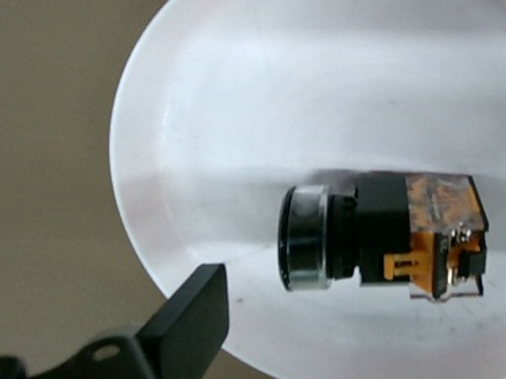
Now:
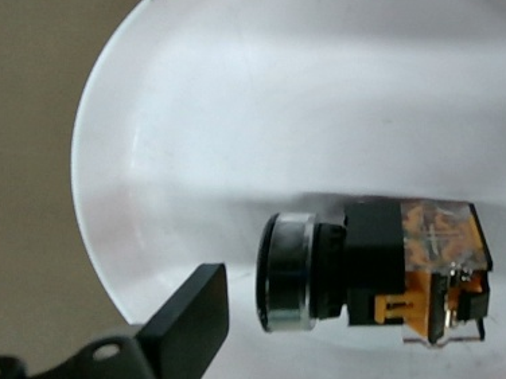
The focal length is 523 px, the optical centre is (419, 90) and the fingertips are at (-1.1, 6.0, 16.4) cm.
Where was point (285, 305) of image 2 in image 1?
[304, 266]
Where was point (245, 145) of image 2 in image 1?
[264, 126]
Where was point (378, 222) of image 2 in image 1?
[386, 194]
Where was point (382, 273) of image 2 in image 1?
[390, 236]
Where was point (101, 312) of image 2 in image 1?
[136, 280]
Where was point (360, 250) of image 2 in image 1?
[370, 215]
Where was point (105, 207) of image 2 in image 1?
[138, 186]
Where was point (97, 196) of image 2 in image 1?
[131, 176]
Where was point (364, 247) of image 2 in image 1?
[373, 213]
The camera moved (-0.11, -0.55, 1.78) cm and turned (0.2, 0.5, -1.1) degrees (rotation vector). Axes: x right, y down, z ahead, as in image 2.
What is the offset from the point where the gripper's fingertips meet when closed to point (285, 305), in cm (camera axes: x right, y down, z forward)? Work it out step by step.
Match in image 1: (304, 266)
Lens distortion: small
Corrected for the turn = (304, 266) rotated by (-0.2, -0.5, 1.1) degrees = (296, 266)
Disparity in y = 266 - 305 = -39 px
Pixels from centre = 266 - 90 = 176 px
Depth = (focal length * move down - pixels from centre * move ahead) / disparity = (523 * (-0.55) - 176 * 1.78) / (-39) = (-287.65 - 313.28) / (-39) = -600.93 / (-39) = 15.4 cm
Right of the camera = (x - centre x) * depth / focal length = (285 - 419) * 15.4 / 523 = -3.9 cm
Down from the camera = (y - centre y) * depth / focal length = (305 - 90) * 15.4 / 523 = 6.3 cm
From the fingertips = (right, down, depth) - fingertips = (-3.9, 6.3, 15.4) - (-1.1, 6.0, 16.4) = (-2.8, 0.3, -1.0) cm
Between the fingers? maybe
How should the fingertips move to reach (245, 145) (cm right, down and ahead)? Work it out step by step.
Match in image 1: (264, 126)
Lens distortion: small
Corrected for the turn = (264, 126) rotated by (-0.2, -0.5, 1.1) degrees = (258, 125)
Disparity in y = 125 - 145 = -20 px
Pixels from centre = 125 - 90 = 35 px
Depth = (focal length * move down - pixels from centre * move ahead) / disparity = (523 * (-0.55) - 35 * 1.78) / (-20) = (-287.65 - 62.3) / (-20) = -349.95 / (-20) = 17.5 cm
Right of the camera = (x - centre x) * depth / focal length = (245 - 419) * 17.5 / 523 = -5.8 cm
Down from the camera = (y - centre y) * depth / focal length = (145 - 90) * 17.5 / 523 = 1.8 cm
From the fingertips = (right, down, depth) - fingertips = (-5.8, 1.8, 17.5) - (-1.1, 6.0, 16.4) = (-4.7, -4.2, 1.1) cm
Between the fingers? no
